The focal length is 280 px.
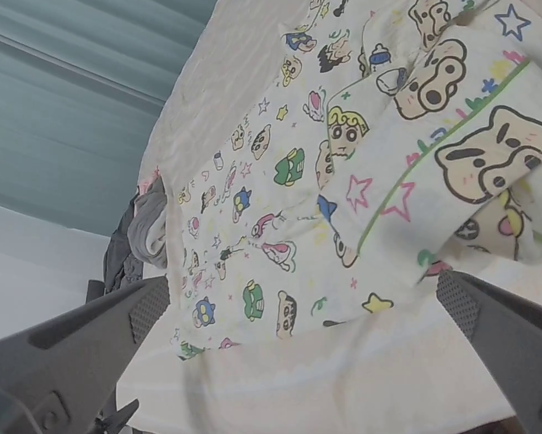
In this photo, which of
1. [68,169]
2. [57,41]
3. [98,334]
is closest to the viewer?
[98,334]

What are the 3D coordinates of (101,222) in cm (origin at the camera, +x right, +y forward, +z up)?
(-152.8, 243.4, -11.6)

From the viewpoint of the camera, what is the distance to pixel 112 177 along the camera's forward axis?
2.07 meters

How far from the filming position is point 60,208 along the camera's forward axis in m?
2.21

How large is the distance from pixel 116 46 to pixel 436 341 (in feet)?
6.09

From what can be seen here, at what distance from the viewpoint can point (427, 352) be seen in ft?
0.54

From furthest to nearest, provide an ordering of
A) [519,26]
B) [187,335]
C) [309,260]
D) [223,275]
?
[187,335] → [223,275] → [309,260] → [519,26]

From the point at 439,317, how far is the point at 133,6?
1.77 metres

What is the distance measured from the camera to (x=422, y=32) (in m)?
0.17

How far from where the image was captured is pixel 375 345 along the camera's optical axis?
0.648 feet

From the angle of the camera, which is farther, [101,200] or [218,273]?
[101,200]

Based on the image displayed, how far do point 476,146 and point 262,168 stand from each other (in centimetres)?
28.3

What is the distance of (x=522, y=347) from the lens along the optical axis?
2.01 inches

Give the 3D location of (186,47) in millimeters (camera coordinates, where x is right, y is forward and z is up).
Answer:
(-517, 1431, 953)

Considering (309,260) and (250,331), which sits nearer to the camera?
(309,260)

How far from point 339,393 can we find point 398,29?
29.7 centimetres

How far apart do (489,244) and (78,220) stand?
2.89 meters

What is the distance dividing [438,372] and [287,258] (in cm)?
16.5

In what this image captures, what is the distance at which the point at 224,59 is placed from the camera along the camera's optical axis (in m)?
0.68

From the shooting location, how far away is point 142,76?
152.1cm

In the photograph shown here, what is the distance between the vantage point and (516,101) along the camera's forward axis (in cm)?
9.2

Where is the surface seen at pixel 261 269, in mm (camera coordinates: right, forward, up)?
(-10, 319, -58)

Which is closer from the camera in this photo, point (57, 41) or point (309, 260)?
point (309, 260)
